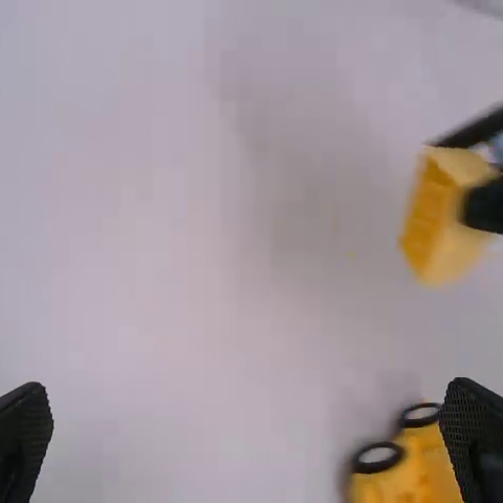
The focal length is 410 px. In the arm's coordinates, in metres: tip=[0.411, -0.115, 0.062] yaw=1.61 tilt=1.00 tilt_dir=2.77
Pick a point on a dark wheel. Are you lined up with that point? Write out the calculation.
Dark wheel: pixel (379, 456)
Going straight down, the gripper lands at: (127, 420)
Offset right in the picture ≈ 0.134 m
Offset up in the picture ≈ -0.016 m
Picture right, in the arm's axes = (cos(yaw), sin(yaw)) = (cos(1.61), sin(1.61)) = (-0.039, 0.999)
Picture up, in the arm's axes = (-sin(yaw), cos(yaw)) = (-0.999, -0.039)
Move = offset right * picture right + offset up * picture up = 0.134 * (-0.039, 0.999) + (-0.016) * (-0.999, -0.039) = (0.011, 0.134) m
Goal = tip + move = (0.411, -0.115) + (0.011, 0.134) = (0.422, 0.019) m
Length of the move = sqrt(0.011^2 + 0.134^2) = 0.134 m
Lined up (within 0.02 m)? 0.134 >= 0.02, so no
